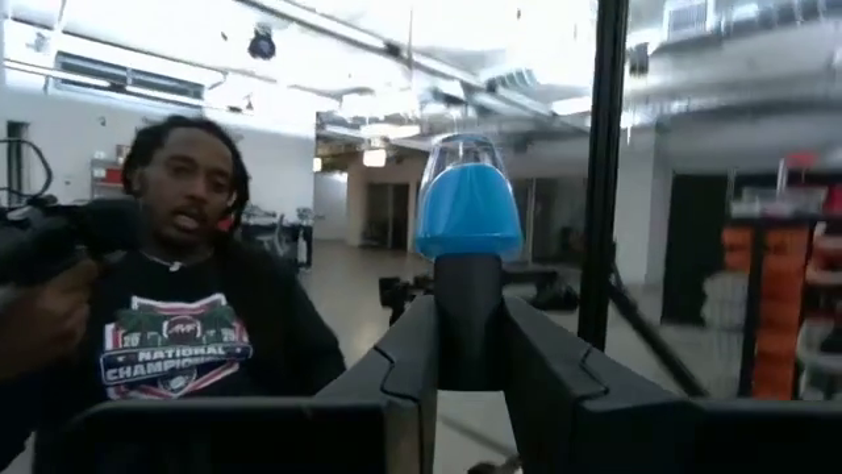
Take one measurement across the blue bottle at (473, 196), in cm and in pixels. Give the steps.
Actual size ≈ 2.2 cm
Opposite edges: (419, 196), (513, 196)
Size in the image = 513 − 419 = 94 px
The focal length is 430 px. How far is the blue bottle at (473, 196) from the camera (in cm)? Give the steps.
Distance from the camera = focal length × actual size / size in the image = 430 × 2.2 / 94 = 10.1 cm
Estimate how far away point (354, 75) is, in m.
4.75
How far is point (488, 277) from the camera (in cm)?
9.5
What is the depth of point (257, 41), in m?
4.20
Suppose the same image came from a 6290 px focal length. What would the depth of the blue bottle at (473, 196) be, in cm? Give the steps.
Distance from the camera = focal length × actual size / size in the image = 6290 × 2.2 / 94 = 147.2 cm
